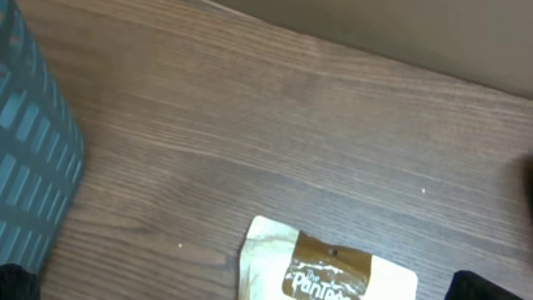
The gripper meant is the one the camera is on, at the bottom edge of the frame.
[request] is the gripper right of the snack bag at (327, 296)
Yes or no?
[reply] No
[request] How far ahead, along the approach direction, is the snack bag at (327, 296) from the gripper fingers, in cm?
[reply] Approx. 19.2 cm
